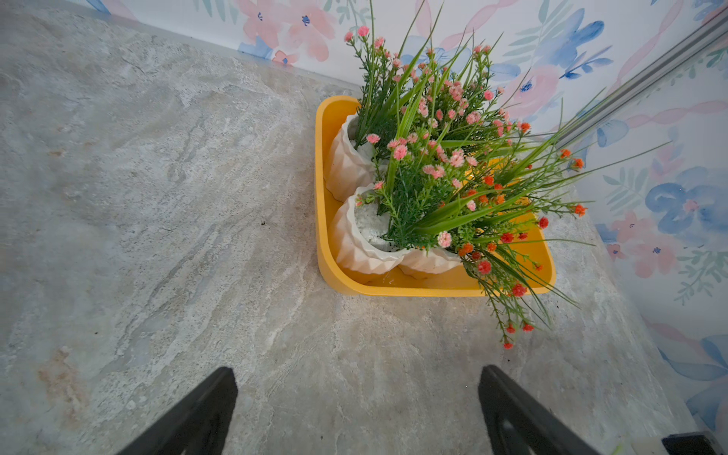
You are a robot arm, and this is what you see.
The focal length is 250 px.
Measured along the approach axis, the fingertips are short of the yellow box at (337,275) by thirteen centimetres.
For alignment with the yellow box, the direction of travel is left.
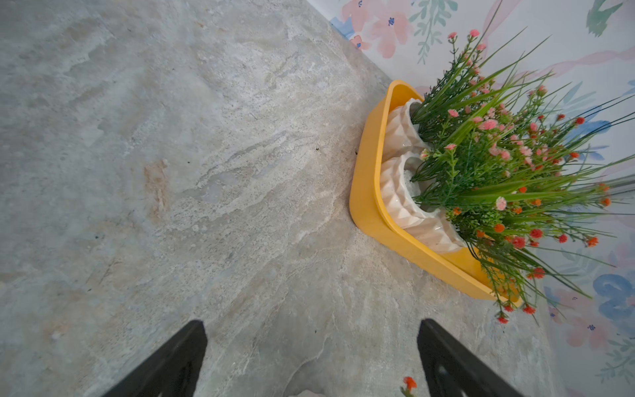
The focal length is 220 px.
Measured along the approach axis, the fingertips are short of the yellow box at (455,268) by fifteen centimetres.
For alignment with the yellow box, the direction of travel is right.
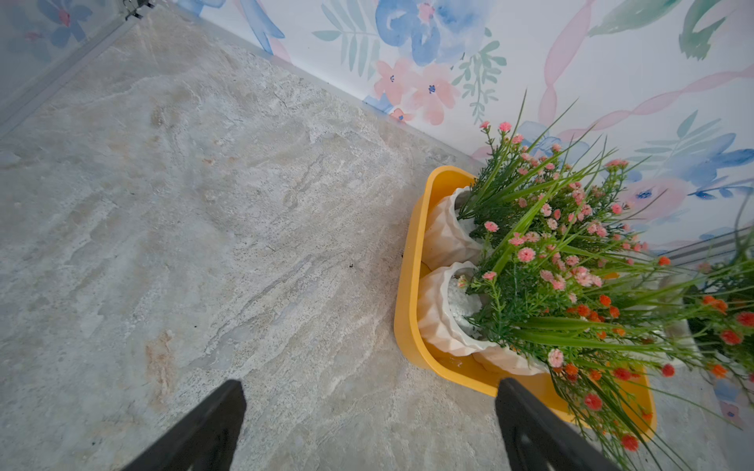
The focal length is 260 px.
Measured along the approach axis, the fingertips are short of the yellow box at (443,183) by twenty-eight centimetres.
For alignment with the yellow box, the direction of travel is right.
